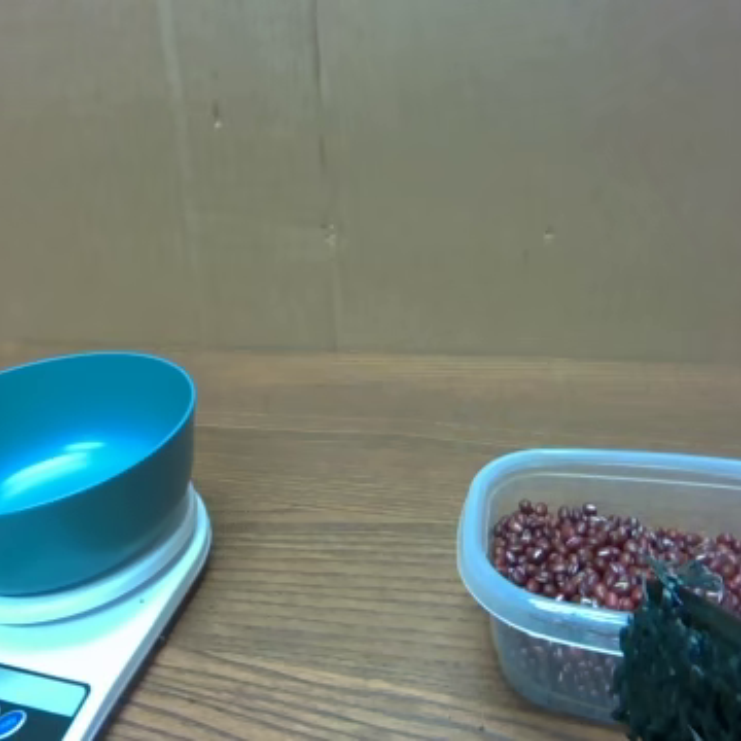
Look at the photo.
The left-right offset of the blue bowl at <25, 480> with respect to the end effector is 0.177 m to the left.
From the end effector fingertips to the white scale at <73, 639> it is 0.266 m.
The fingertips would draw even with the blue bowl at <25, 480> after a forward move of 0.271 m.
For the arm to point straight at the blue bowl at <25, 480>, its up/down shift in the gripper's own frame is 0.162 m down.
